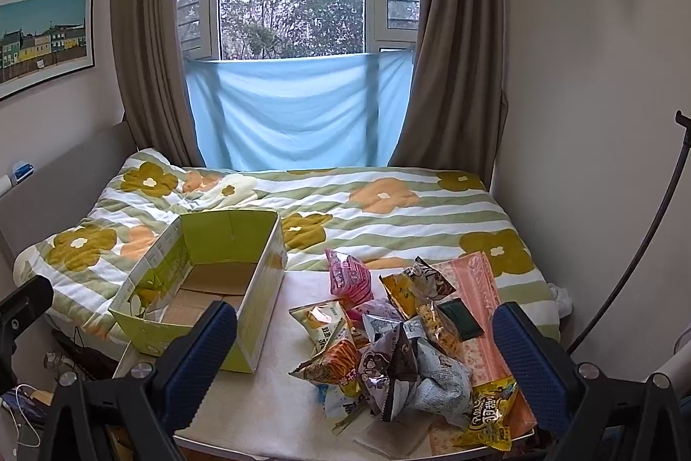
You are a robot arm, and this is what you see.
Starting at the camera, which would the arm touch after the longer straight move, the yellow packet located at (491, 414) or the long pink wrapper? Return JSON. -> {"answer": "the long pink wrapper"}
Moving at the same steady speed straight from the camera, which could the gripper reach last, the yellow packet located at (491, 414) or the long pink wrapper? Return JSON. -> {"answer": "the long pink wrapper"}
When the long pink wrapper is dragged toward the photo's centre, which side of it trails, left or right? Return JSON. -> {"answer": "right"}
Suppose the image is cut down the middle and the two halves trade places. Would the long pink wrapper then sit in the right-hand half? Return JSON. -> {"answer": "no"}
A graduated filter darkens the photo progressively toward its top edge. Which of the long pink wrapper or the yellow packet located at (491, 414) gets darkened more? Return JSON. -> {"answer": "the long pink wrapper"}
